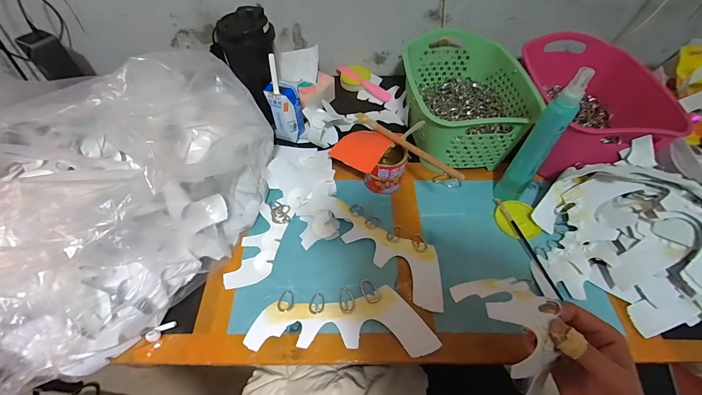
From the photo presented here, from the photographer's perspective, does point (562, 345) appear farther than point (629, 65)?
No

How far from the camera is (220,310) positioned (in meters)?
0.405

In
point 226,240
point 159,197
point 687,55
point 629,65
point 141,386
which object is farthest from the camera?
point 141,386

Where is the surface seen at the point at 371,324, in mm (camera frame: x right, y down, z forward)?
(25, 160, 390)

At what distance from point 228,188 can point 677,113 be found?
2.229 ft

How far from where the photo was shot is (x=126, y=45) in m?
0.679

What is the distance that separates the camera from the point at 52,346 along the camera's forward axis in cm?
30.3

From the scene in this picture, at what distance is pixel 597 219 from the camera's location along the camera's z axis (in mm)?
447

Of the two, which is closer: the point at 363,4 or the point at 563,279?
the point at 563,279

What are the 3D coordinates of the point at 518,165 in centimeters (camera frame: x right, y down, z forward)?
(25.3, -4.8, 46.9)

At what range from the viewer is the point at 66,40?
2.160 ft

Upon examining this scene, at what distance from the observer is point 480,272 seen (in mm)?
432

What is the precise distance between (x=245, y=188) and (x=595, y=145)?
0.517m

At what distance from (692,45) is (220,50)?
80.5 centimetres

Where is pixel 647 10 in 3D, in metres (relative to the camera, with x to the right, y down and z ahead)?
(0.555, -0.350, 0.583)

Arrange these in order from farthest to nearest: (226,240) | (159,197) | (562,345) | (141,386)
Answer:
(141,386)
(226,240)
(159,197)
(562,345)

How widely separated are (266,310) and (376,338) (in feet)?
0.469

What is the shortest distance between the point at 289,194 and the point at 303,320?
0.200 metres

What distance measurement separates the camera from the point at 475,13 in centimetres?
62.7

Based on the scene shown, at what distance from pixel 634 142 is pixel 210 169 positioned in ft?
1.951

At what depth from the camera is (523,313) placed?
287 millimetres

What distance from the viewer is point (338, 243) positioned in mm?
457
